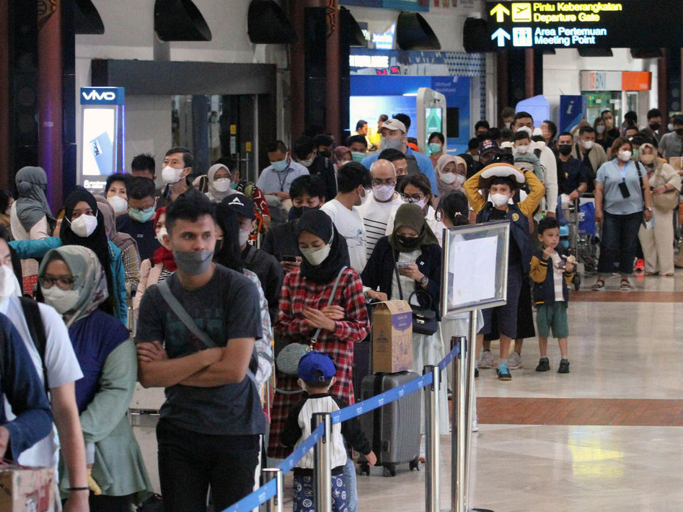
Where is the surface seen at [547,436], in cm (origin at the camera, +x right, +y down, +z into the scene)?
(143, 125, 1518)

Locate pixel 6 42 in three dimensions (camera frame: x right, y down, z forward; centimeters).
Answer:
(-392, -250, 2567)

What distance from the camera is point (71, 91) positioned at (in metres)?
26.6

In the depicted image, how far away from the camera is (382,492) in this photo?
12.8 metres

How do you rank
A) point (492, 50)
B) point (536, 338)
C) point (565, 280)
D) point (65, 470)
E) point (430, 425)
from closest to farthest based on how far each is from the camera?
1. point (65, 470)
2. point (430, 425)
3. point (565, 280)
4. point (536, 338)
5. point (492, 50)

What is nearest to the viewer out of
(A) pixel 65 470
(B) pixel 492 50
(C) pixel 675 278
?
(A) pixel 65 470

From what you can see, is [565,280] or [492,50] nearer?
[565,280]

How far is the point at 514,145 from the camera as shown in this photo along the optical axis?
24.8 m

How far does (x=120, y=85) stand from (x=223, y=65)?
3596mm

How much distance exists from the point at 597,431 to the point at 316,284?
421cm

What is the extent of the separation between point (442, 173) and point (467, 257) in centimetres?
1216

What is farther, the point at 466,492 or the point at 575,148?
the point at 575,148

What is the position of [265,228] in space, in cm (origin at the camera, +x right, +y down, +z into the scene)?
(-68, -24, 1959)

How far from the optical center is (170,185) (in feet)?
58.7

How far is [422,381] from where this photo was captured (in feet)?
34.3

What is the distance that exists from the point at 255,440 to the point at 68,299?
3.13ft

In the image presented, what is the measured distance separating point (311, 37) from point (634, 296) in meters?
9.87

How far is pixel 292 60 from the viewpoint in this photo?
35861mm

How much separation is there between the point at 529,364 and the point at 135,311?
7.08 meters

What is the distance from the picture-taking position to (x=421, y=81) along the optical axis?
43.3 m

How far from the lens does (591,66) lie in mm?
55022

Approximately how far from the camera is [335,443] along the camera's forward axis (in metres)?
10.5

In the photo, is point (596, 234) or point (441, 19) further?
point (441, 19)
